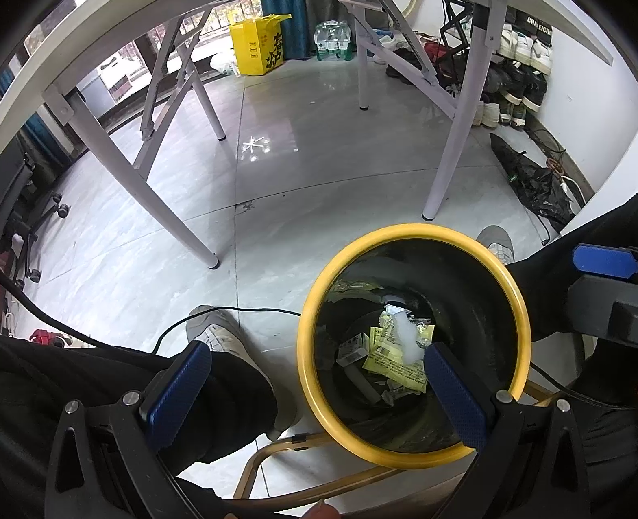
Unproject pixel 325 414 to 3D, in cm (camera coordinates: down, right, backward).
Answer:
(12.4, 0.6, -17.4)

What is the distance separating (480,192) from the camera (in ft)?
1.804

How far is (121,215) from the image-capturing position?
665 mm

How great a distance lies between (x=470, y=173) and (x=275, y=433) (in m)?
0.762

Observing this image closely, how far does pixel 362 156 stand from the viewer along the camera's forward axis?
0.634 meters

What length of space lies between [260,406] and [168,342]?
0.329m

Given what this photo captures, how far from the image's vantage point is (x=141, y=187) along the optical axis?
11.13 inches

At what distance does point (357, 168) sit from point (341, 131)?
176 millimetres

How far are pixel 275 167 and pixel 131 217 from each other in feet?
1.670

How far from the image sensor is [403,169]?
60.1 cm

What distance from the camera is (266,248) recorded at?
0.535 meters

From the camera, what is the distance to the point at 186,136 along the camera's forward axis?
806 mm

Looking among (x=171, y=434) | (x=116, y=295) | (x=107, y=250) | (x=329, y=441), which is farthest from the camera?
(x=107, y=250)

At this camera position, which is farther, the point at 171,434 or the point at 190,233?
the point at 190,233

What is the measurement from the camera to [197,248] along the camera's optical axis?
1.474 ft

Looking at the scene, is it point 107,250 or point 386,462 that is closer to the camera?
point 386,462

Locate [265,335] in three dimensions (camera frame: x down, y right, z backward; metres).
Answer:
(0.143, -0.102, -0.454)

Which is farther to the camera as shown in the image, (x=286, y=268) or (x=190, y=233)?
(x=286, y=268)

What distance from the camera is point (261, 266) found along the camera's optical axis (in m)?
0.518

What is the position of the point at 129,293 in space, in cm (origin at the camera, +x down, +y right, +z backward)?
(8.3, -50.5, -52.6)

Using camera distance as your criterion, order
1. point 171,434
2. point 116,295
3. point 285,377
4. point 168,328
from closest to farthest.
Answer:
point 171,434 < point 285,377 < point 168,328 < point 116,295

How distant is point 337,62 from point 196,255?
118.4cm

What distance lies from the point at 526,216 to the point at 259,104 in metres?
0.996
